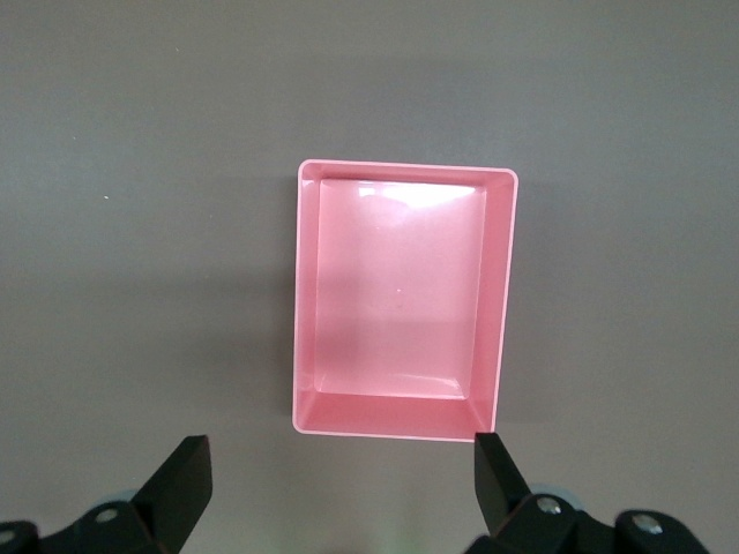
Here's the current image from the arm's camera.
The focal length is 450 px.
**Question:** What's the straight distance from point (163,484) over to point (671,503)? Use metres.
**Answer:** My estimate is 0.77m.

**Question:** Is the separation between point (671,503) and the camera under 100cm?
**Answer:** Yes

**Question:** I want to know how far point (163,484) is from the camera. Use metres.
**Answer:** 0.12m or so.

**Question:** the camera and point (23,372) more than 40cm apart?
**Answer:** Yes

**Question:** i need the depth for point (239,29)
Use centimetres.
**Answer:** Approximately 56cm.

